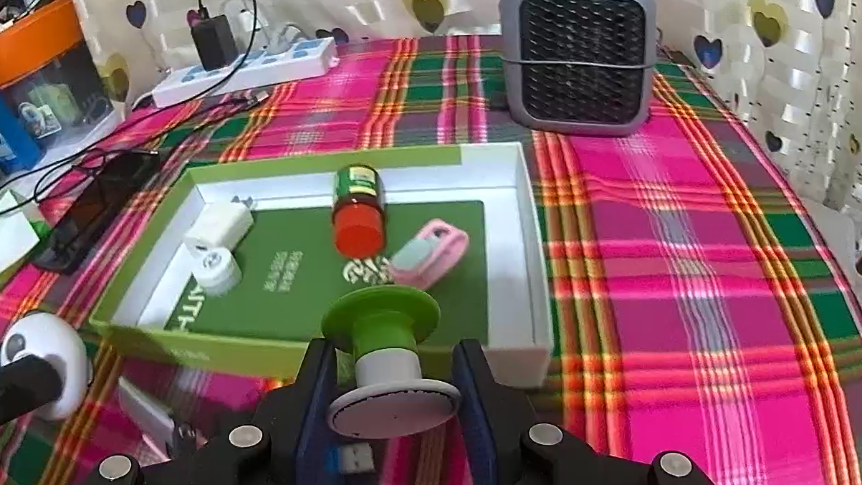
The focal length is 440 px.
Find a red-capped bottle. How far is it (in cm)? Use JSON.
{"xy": [359, 208], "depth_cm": 24.4}
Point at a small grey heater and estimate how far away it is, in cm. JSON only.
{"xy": [580, 47], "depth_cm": 26.7}
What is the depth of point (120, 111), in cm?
54.8
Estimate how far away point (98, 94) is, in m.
0.530
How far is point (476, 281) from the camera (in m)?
0.231
